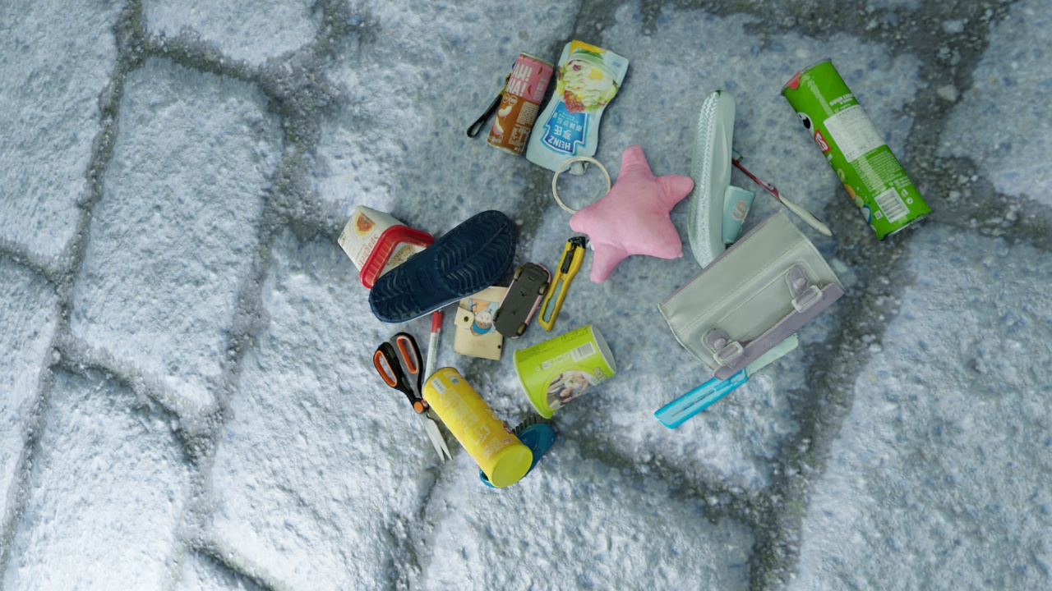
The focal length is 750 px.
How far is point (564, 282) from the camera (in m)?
1.13
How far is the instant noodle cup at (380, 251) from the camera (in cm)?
122.2
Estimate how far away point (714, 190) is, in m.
0.96
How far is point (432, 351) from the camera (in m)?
1.21
